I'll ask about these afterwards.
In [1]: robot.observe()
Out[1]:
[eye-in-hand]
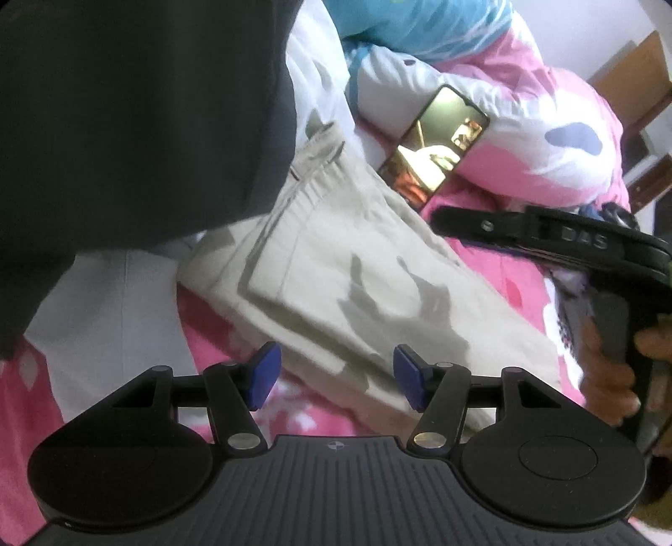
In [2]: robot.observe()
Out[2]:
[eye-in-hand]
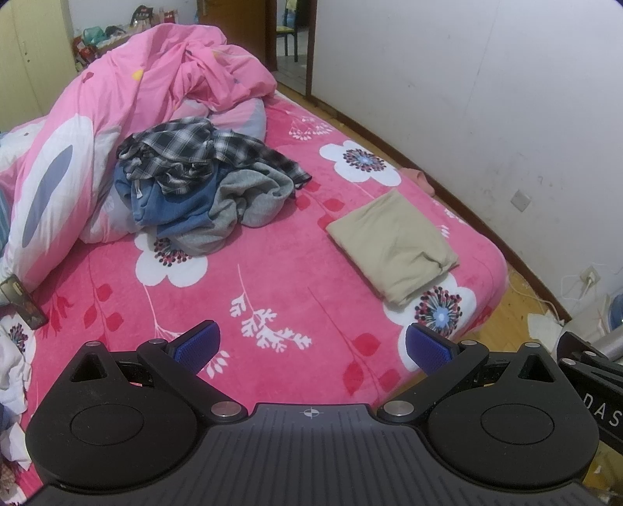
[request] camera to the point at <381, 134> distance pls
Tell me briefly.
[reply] Roughly 1677 millimeters from the viewpoint.
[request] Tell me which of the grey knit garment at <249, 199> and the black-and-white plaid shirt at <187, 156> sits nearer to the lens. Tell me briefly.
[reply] The black-and-white plaid shirt, by the look of it.
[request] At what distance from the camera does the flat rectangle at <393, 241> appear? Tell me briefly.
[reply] Looks like 599 millimeters.
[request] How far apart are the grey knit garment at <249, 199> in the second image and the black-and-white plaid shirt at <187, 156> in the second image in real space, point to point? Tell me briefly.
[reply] Somewhere around 186 millimeters.
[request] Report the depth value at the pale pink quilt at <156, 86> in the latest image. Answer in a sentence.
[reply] It's roughly 645 millimeters from the lens.
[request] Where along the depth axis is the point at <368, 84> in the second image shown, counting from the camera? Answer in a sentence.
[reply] The depth is 1534 millimeters.
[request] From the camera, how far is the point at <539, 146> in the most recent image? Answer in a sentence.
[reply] Its depth is about 860 millimeters.
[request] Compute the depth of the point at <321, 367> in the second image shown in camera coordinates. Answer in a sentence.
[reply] Its depth is about 478 millimeters.
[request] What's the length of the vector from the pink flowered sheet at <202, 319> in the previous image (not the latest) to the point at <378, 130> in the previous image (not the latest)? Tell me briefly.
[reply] Close to 366 millimeters.
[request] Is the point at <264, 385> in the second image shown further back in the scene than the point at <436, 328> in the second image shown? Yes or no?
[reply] no
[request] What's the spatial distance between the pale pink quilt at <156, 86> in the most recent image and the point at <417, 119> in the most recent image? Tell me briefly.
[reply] About 1286 millimeters, straight-line.
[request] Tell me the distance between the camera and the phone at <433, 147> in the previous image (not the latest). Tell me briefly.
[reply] Estimated at 339 millimeters.
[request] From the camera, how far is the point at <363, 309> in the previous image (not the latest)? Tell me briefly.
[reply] Estimated at 216 millimeters.
